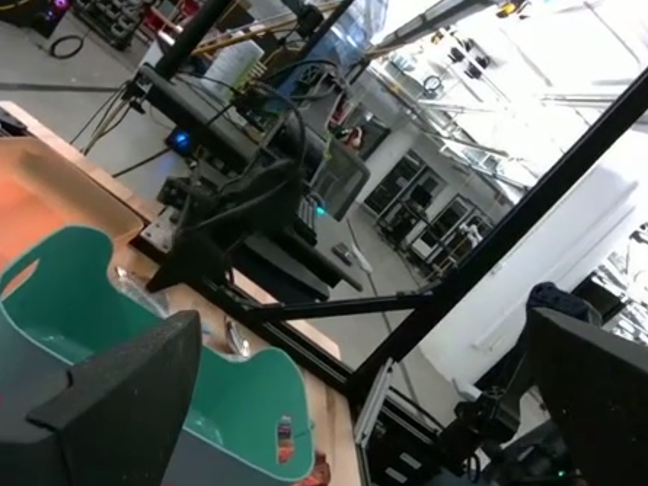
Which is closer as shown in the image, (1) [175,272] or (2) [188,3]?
(1) [175,272]

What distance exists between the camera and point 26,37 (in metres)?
4.09

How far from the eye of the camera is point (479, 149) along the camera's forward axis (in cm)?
497.0

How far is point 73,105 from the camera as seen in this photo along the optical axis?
3588 millimetres

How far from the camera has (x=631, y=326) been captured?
14.647 feet

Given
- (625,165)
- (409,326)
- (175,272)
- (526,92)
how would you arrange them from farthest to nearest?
(526,92) > (625,165) > (409,326) > (175,272)

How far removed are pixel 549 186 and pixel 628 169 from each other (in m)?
4.17

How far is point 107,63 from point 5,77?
7.304 ft

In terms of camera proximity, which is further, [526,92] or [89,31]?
[89,31]

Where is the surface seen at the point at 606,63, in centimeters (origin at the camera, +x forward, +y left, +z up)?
(413.0, -248.2, 157.9)

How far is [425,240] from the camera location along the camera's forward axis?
203.34 inches

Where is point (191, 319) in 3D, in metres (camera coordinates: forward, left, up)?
(0.102, 0.029, -0.017)

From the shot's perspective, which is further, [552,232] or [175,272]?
[552,232]

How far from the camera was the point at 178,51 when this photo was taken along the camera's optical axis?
1189 mm

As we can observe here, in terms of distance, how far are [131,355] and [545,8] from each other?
196.07 inches

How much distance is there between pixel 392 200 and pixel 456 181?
712mm

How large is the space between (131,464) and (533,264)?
4613 millimetres

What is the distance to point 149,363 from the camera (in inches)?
3.19

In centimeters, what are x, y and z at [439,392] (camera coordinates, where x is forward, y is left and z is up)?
(404.7, -99.0, -128.5)

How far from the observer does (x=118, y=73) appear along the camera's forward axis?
509.3cm

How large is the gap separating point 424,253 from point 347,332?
195.9 centimetres

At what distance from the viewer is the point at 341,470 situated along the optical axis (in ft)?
2.07

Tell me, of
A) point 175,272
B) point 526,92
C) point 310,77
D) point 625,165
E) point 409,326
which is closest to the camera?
point 175,272
